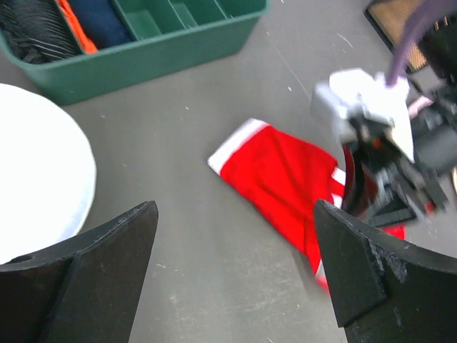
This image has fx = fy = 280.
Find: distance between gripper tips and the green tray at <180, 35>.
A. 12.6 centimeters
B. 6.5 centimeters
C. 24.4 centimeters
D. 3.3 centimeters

C. 24.4 centimeters

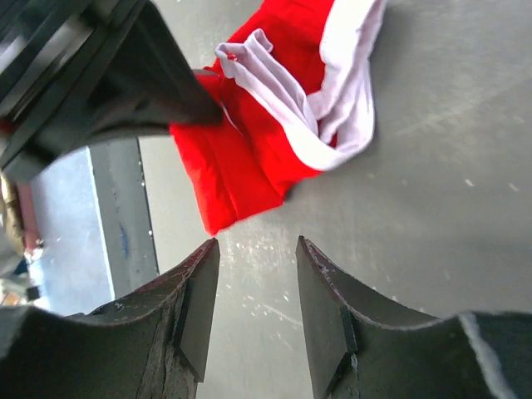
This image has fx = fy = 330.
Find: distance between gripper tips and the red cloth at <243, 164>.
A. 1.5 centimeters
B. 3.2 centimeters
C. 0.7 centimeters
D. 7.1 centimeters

D. 7.1 centimeters

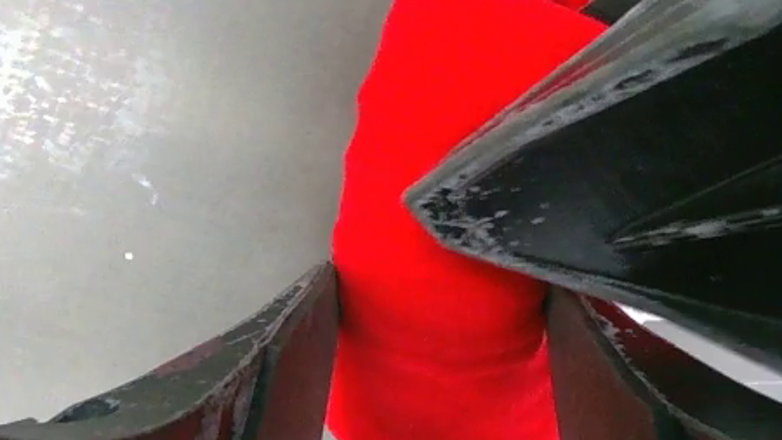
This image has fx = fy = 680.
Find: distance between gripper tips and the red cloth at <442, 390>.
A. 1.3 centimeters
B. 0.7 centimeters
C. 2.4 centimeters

C. 2.4 centimeters

